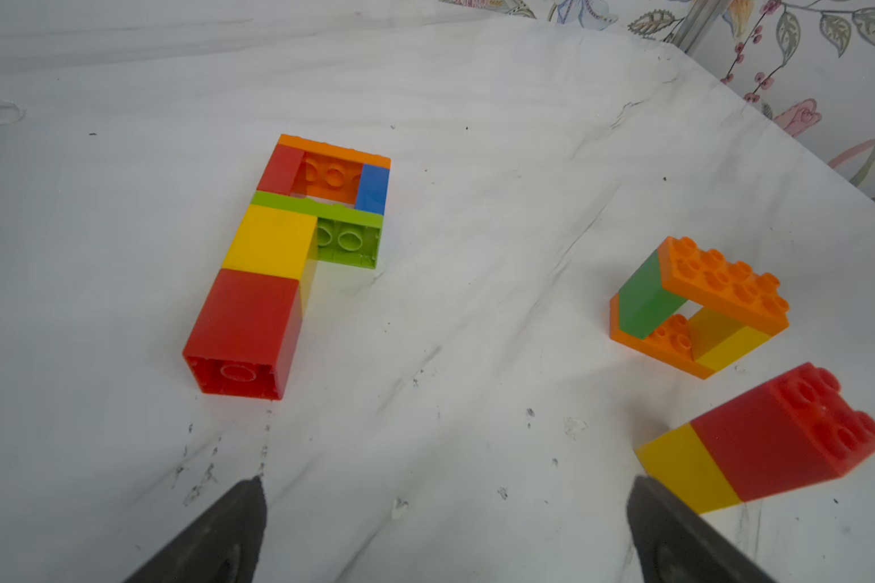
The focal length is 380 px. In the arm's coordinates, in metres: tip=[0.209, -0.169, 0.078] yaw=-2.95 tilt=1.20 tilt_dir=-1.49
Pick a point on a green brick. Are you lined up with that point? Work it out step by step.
Green brick: pixel (648, 304)
Spot straight below the gripper: (401, 548)
Error right in the image ~ 0.117 m
Error up in the image ~ 0.103 m
Image right, in the arm's axes = (cos(yaw), sin(yaw)) = (cos(-2.95), sin(-2.95)) = (-0.982, -0.190)
Image up, in the arm's axes = (-sin(yaw), cos(yaw)) = (0.190, -0.982)
Move = error right * image right + error up * image up = 0.117 * (-0.982, -0.190) + 0.103 * (0.190, -0.982) = (-0.095, -0.123) m
Target = tip + move = (0.209, -0.169) + (-0.095, -0.123) = (0.114, -0.292) m
Length of the move = sqrt((-0.095)**2 + (-0.123)**2) = 0.155 m
Lined up (within 0.02 m)? 0.155 >= 0.02, so no
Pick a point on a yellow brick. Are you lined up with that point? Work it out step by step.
Yellow brick: pixel (675, 458)
Spot straight below the gripper: (401, 548)
Error right in the image ~ 0.116 m
Error up in the image ~ 0.033 m
Image right, in the arm's axes = (cos(yaw), sin(yaw)) = (cos(-2.95), sin(-2.95)) = (-0.982, -0.190)
Image up, in the arm's axes = (-sin(yaw), cos(yaw)) = (0.190, -0.982)
Move = error right * image right + error up * image up = 0.116 * (-0.982, -0.190) + 0.033 * (0.190, -0.982) = (-0.108, -0.054) m
Target = tip + move = (0.209, -0.169) + (-0.108, -0.054) = (0.101, -0.223) m
Length of the move = sqrt((-0.108)**2 + (-0.054)**2) = 0.121 m
Lined up (within 0.02 m)? 0.121 >= 0.02, so no
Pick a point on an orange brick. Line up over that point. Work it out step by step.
Orange brick: pixel (723, 286)
Spot straight below the gripper: (401, 548)
Error right in the image ~ 0.139 m
Error up in the image ~ 0.098 m
Image right, in the arm's axes = (cos(yaw), sin(yaw)) = (cos(-2.95), sin(-2.95)) = (-0.982, -0.190)
Image up, in the arm's axes = (-sin(yaw), cos(yaw)) = (0.190, -0.982)
Move = error right * image right + error up * image up = 0.139 * (-0.982, -0.190) + 0.098 * (0.190, -0.982) = (-0.118, -0.123) m
Target = tip + move = (0.209, -0.169) + (-0.118, -0.123) = (0.091, -0.292) m
Length of the move = sqrt((-0.118)**2 + (-0.123)**2) = 0.170 m
Lined up to begin with (within 0.02 m)? 0.170 >= 0.02, so no
